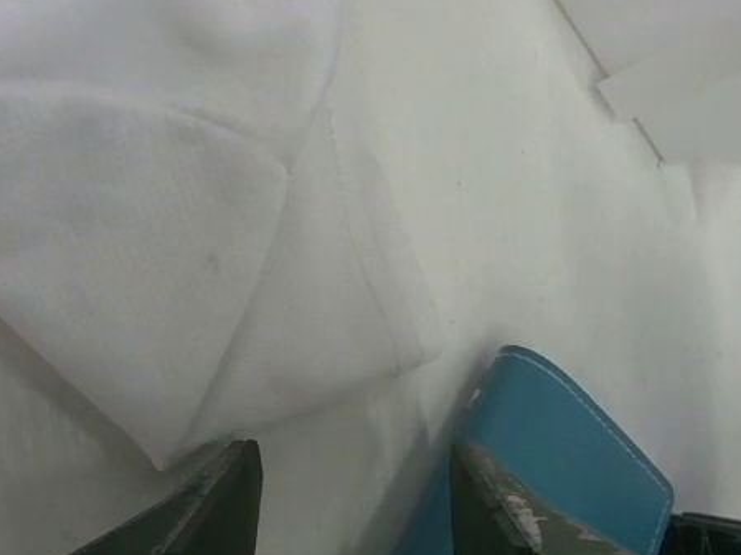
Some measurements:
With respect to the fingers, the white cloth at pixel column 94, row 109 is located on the left.
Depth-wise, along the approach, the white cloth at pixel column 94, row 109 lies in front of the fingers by 2.2 centimeters.
